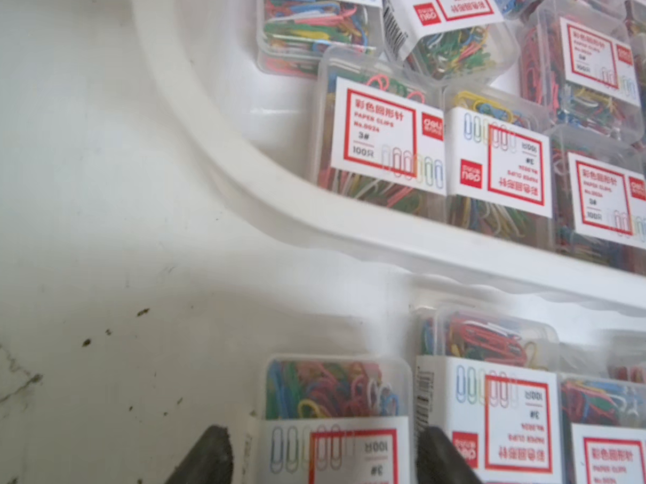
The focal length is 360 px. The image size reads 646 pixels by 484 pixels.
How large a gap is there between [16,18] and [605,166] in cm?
24.7

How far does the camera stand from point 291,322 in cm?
13.4

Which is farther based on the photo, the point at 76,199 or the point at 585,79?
the point at 585,79

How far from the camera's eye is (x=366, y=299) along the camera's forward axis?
0.145 metres

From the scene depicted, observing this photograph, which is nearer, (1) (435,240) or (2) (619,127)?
(1) (435,240)

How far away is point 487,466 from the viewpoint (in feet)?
0.385

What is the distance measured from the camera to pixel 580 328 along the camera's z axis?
0.172 metres

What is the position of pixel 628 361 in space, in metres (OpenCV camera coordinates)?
(0.148, 0.055, 0.172)

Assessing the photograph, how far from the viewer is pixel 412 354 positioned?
0.144m

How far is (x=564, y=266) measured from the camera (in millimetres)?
84

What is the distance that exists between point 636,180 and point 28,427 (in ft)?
0.830

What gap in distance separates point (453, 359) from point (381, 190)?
0.199 feet

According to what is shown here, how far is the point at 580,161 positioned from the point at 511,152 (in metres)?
0.038

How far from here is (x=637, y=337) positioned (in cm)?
18.1

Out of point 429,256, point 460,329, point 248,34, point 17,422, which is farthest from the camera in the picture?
point 248,34

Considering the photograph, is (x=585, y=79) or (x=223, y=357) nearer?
(x=223, y=357)

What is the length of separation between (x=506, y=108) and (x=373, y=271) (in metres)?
0.088

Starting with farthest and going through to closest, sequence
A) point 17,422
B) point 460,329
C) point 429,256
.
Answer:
point 460,329 > point 17,422 > point 429,256

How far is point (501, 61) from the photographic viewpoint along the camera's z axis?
0.167m

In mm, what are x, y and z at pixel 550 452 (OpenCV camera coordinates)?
(81, 70, 125)

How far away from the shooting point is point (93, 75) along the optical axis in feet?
0.446

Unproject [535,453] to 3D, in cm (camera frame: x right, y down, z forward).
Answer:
(7.4, 6.9, 12.3)

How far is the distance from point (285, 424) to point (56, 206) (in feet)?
0.335
